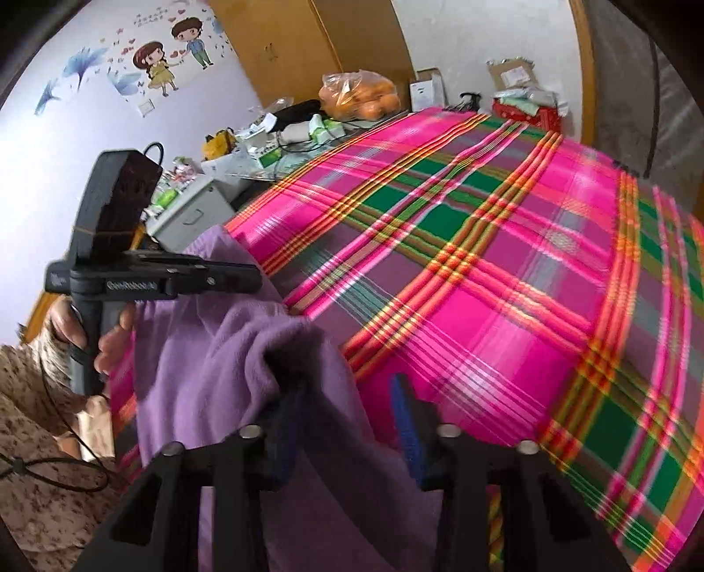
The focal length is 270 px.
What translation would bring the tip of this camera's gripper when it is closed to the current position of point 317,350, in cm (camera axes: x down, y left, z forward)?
(-1.5, 1.7, 0.6)

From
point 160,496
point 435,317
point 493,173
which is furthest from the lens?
point 493,173

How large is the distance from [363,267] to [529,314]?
12.5 cm

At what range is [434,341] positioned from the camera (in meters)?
0.154

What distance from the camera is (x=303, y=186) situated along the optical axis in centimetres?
32.5

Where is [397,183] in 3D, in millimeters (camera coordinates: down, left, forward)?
(-132, -51, 262)

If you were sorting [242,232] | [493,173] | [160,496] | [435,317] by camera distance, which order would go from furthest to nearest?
[242,232]
[493,173]
[435,317]
[160,496]

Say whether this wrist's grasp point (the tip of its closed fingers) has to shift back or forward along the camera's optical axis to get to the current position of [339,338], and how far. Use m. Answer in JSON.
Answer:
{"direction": "forward", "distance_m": 0.048}

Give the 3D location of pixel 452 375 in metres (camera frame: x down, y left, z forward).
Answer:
(0.037, -0.057, 0.139)

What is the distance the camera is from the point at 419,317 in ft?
0.549

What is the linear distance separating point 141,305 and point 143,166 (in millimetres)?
173

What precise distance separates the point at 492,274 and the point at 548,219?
9.0cm

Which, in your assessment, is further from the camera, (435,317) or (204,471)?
(435,317)

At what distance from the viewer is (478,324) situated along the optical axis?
0.494 feet

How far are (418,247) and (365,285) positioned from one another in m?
0.052

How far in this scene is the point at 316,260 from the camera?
23.0cm

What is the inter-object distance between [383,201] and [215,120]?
5.457 ft

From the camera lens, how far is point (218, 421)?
11.7cm

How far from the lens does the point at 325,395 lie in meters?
0.121

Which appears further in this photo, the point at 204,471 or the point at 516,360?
the point at 516,360

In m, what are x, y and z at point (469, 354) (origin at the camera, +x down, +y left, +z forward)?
(0.026, -0.069, 0.142)

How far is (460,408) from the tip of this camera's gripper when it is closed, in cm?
6.0

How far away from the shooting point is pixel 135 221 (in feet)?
0.556

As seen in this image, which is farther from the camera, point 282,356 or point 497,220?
point 497,220

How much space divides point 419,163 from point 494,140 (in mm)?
129

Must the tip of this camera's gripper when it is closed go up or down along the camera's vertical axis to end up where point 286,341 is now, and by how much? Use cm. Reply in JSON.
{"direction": "up", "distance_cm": 2.0}

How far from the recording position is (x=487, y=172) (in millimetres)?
233
